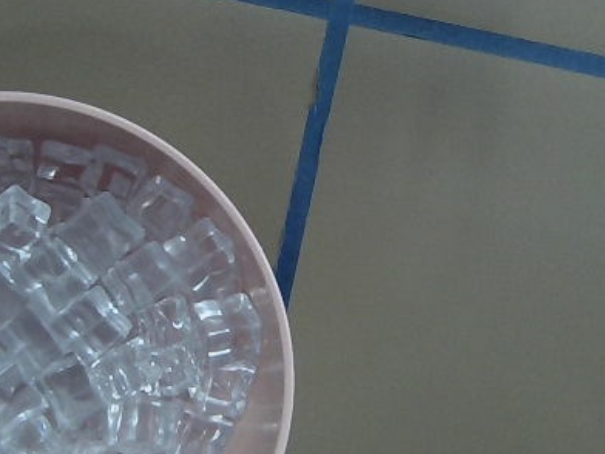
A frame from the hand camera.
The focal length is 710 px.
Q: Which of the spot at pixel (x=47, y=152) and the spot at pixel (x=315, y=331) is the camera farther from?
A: the spot at pixel (x=315, y=331)
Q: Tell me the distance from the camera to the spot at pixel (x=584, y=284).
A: 35.8 centimeters
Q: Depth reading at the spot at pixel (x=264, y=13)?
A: 33.3 centimeters
